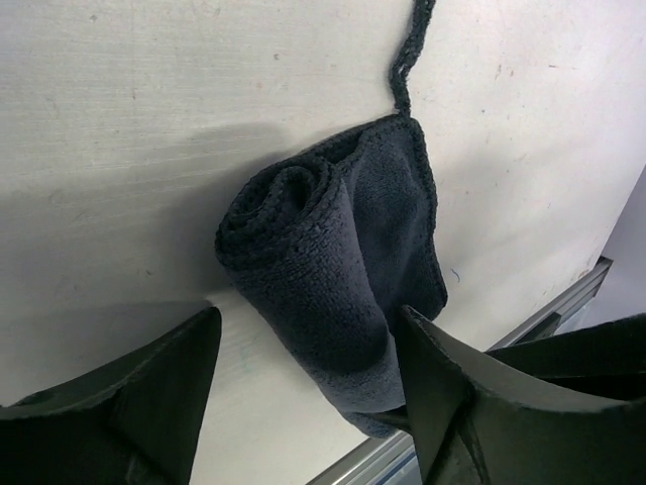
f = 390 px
hand lateral shift for the dark slate-blue towel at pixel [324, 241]: 0.007 metres to the right
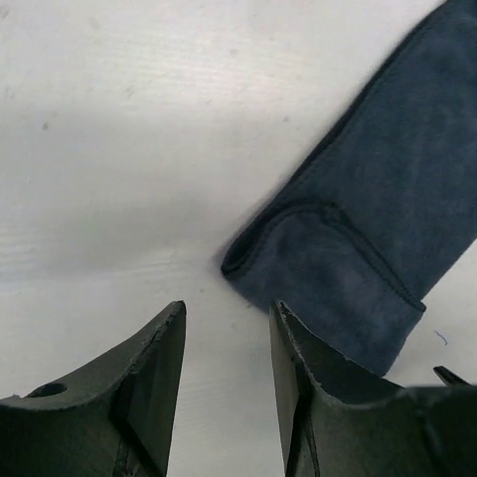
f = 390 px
hand lateral shift for the dark slate-blue towel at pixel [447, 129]: 0.136 metres to the right
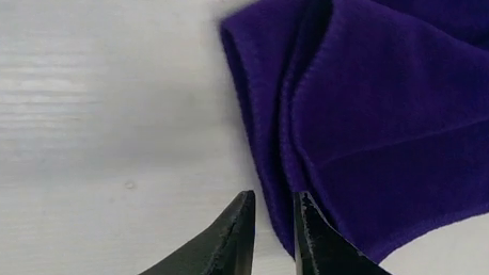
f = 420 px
hand lateral shift for the deep purple cloth towel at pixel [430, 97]: 0.075 metres to the right
